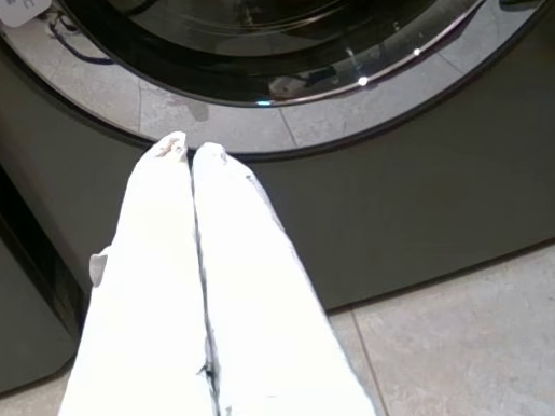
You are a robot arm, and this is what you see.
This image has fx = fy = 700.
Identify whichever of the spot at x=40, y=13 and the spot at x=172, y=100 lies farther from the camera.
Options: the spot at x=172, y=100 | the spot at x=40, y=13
the spot at x=172, y=100
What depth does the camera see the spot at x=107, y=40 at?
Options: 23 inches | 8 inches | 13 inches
23 inches
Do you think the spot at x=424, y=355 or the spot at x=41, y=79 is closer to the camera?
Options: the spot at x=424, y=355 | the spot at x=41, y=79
the spot at x=41, y=79
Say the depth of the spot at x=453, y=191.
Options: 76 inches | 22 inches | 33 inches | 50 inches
33 inches
